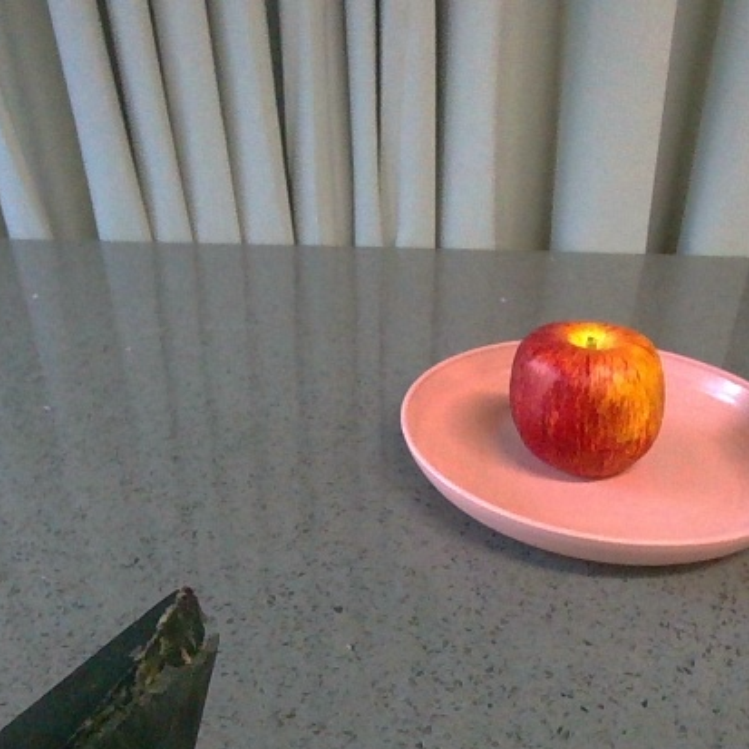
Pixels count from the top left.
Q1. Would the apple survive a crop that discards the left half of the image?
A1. Yes

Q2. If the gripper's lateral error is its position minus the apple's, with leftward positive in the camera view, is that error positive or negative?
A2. Positive

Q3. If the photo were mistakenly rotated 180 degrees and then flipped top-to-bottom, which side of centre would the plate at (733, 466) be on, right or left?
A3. Left

